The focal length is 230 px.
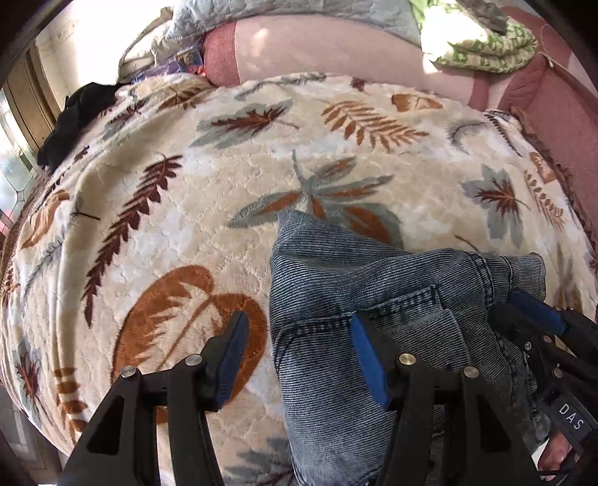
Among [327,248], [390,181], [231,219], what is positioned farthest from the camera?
[390,181]

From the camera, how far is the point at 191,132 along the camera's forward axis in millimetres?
283

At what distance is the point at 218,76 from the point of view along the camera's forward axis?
407 millimetres

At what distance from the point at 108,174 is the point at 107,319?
0.195 meters

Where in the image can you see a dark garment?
(75,116)

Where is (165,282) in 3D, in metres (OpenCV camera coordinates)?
(-0.109, 0.021, 0.166)

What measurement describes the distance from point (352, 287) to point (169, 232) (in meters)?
0.173

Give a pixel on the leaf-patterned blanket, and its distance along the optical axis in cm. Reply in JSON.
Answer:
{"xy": [187, 187], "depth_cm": 22.2}

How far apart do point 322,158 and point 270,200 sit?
8.4 cm

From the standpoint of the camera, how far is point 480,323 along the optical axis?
0.349ft

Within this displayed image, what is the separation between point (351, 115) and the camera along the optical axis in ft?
0.964

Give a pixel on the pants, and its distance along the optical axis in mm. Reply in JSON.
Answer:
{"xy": [359, 299], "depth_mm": 120}

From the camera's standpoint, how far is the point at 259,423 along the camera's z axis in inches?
4.54

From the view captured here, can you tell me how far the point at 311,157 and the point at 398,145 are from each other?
123mm

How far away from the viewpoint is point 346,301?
11.9 cm

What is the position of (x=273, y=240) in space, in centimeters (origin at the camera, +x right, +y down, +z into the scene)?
(-2.0, -1.4, 18.8)

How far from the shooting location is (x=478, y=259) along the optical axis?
12.1 cm

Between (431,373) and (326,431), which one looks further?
(326,431)

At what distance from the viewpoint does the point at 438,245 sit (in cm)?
18.7

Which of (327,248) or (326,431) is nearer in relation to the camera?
(326,431)
